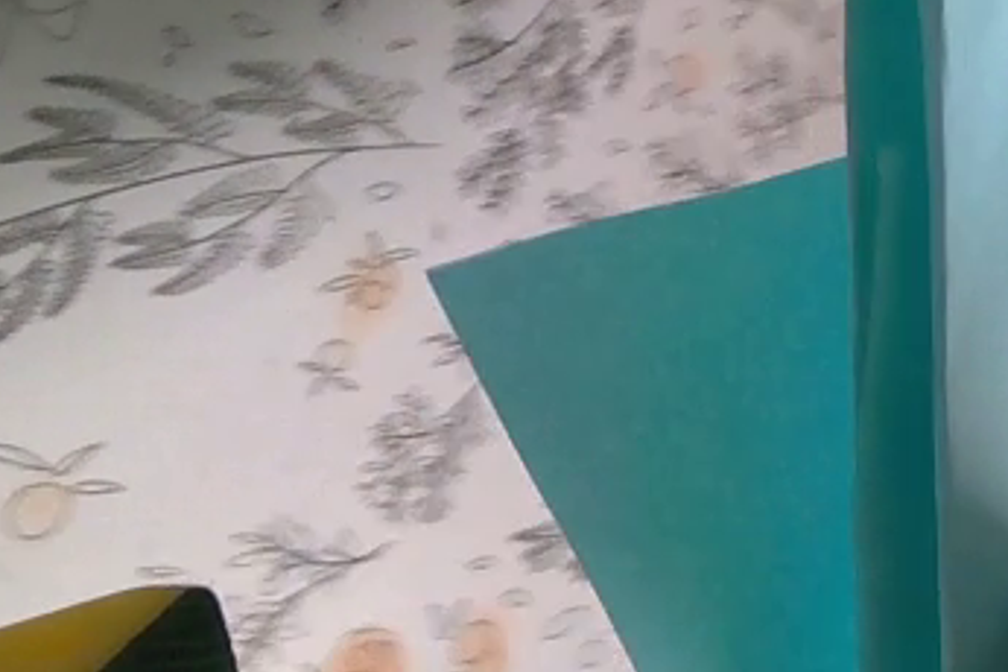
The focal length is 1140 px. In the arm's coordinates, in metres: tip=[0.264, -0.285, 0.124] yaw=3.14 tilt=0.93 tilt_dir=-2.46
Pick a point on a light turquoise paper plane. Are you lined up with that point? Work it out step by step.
Light turquoise paper plane: pixel (819, 544)
Going straight down, the gripper lands at: (111, 495)
Error right in the image ~ 0.019 m
Error up in the image ~ 0.005 m, after correcting for the viewing angle (in raw pixels, the point is below the landing spot)
Image right, in the arm's axes = (cos(yaw), sin(yaw)) = (cos(3.14), sin(3.14)) = (-1.000, 0.002)
Image up, in the arm's axes = (-sin(yaw), cos(yaw)) = (-0.002, -1.000)
Move = error right * image right + error up * image up = 0.019 * (-1.000, 0.002) + 0.005 * (-0.002, -1.000) = (-0.019, -0.005) m
Target = tip + move = (0.264, -0.285) + (-0.019, -0.005) = (0.245, -0.290) m
Distance to move = sqrt((-0.019)**2 + (-0.005)**2) = 0.01965 m
Lined up (within 0.02 m)? 0.01965 < 0.02, so yes
